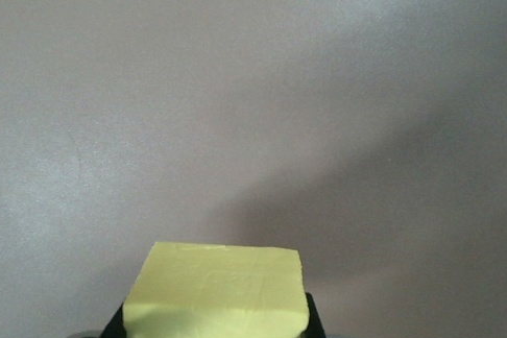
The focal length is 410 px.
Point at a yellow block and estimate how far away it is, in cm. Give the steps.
Location: (217, 315)
Edge pixels: (126, 329), (300, 333)
Apparent span = √((300 − 126)² + (333 − 329)²) = 174 px
Real span ≈ 5.4 cm
Depth = focal length × real span ÷ apparent span = 410 × 5.4 ÷ 174 = 12.7 cm
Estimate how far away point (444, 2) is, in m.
0.25
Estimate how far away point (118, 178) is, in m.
0.25
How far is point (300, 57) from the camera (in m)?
0.25
